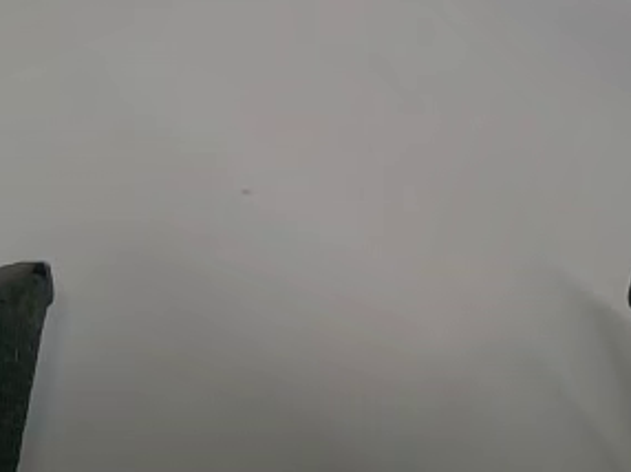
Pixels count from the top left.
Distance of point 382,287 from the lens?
about 121 millimetres
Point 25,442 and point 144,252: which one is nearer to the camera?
point 25,442
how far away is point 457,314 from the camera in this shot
about 119 millimetres
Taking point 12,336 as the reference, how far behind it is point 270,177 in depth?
about 47 millimetres
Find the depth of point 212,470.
about 100 millimetres
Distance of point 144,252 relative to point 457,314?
about 44 millimetres
